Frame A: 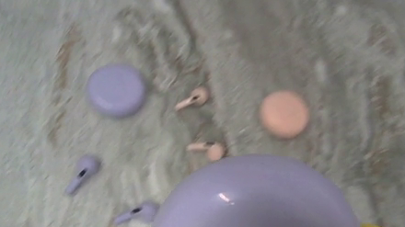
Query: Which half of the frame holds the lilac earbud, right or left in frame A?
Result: left
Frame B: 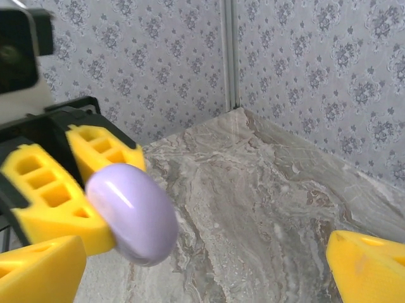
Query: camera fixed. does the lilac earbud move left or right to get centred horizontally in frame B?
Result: right
